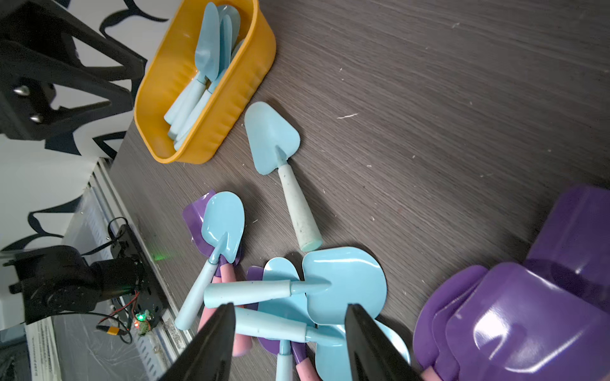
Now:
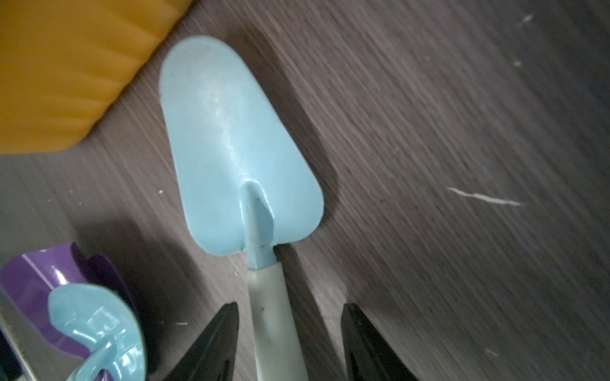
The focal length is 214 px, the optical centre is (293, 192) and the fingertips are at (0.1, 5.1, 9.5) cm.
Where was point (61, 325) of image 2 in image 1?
[204, 234]
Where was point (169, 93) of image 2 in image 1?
[248, 120]
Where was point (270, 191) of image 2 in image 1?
[283, 144]
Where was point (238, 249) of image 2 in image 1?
[274, 168]
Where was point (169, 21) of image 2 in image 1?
[245, 103]
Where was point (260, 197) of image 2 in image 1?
[280, 148]
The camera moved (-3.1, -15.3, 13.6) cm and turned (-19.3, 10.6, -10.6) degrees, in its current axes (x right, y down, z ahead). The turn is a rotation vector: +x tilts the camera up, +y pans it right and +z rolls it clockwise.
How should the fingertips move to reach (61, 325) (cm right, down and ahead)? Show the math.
In image 1: (204, 234)
Lens distortion: small
With the camera's turn undone = (204, 234) rotated by (19.3, -10.6, 10.6) degrees = (152, 139)
Shift in y = 139 - 325 = -186 px
Pixels from centre = 139 - 192 = -53 px
Depth = (focal length * move down - pixels from centre * move ahead) / shift = (214 * (-15.3) - (-53) * 13.6) / (-186) = (-3274.2 - (-720.8)) / (-186) = -2553.4 / (-186) = 13.7 cm
Right of the camera ~ -14.9 cm
Down from the camera ~ 8.0 cm
From the fingertips = (right, down, depth) - fingertips = (-14.9, 8.0, 13.7) - (0.1, 5.1, 9.5) = (-15.0, 2.9, 4.2) cm
Is that point where the fingertips would close? no
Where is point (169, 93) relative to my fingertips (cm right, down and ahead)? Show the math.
In image 1: (248, 120)
Lens distortion: small, but non-square pixels can throw off triangulation
Depth by eye ~ 9.2 cm
Right of the camera ~ -5.3 cm
Down from the camera ~ -3.9 cm
From the fingertips = (right, down, depth) - fingertips = (-5.3, -3.9, 9.2) - (0.1, 5.1, 9.5) = (-5.4, -9.0, -0.3) cm
Is that point where the fingertips would close? no
